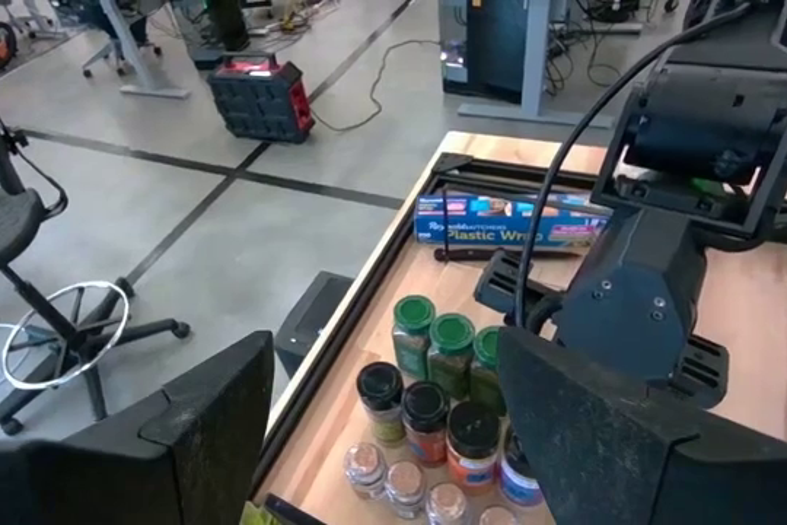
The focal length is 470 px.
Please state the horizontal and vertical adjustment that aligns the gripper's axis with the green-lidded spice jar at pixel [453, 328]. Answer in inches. You'd move 4.1 inches right and 6.4 inches down.
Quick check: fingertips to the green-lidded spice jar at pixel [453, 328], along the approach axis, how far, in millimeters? 325 millimeters ahead.
